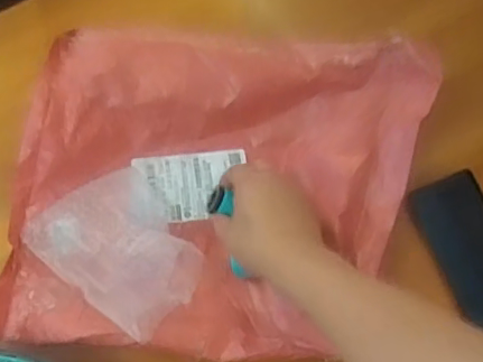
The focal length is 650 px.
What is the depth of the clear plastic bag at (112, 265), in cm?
67.3
